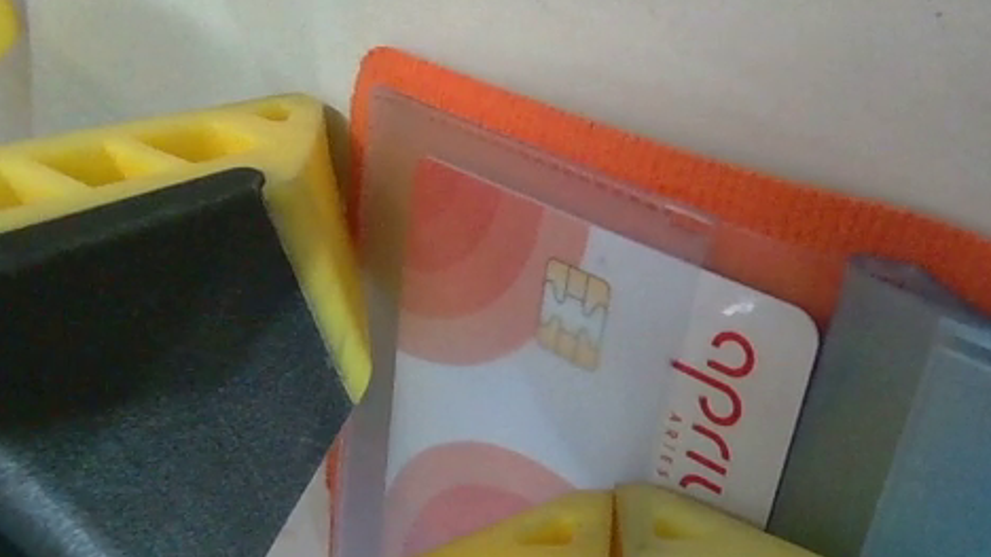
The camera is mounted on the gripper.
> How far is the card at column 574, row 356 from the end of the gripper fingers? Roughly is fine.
21 mm
